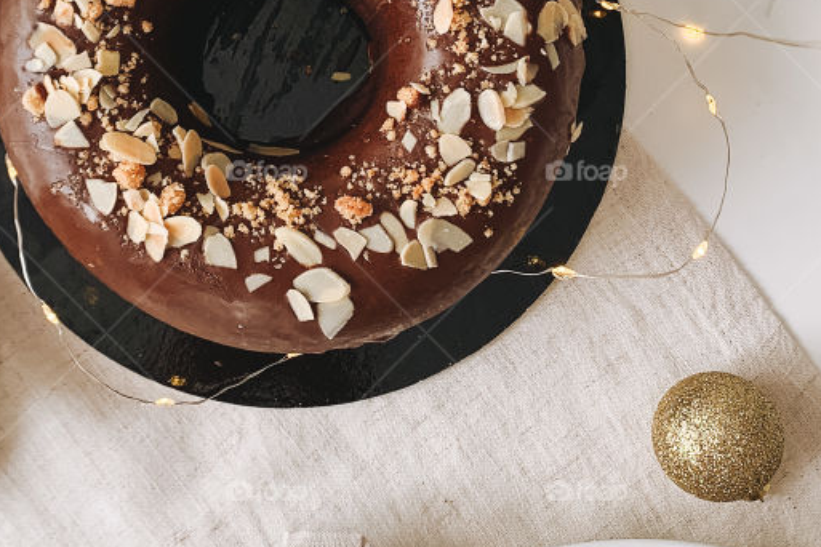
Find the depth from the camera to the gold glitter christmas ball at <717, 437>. Its depth is about 60.3 centimeters.
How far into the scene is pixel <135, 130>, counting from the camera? Roughly 57.5 centimeters.
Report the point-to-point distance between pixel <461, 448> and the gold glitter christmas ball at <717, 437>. approx 8.7 centimeters
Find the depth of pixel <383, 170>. It's 57.0 centimeters away.
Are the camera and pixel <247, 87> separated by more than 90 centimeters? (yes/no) no
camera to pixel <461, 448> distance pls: 64.4 centimeters from the camera.
